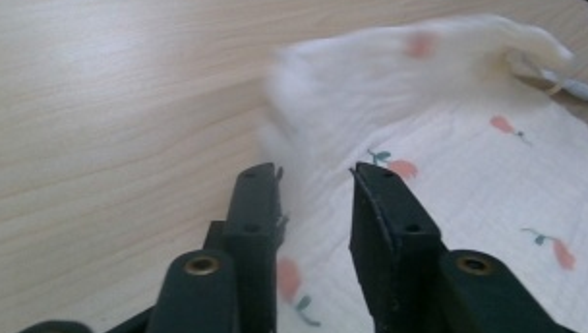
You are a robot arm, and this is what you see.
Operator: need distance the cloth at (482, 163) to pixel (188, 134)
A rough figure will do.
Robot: About 16 centimeters apart.
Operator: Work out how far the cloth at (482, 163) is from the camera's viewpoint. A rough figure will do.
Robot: Looks like 24 centimeters.
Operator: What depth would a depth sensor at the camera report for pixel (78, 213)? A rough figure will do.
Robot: It's about 15 centimeters away.
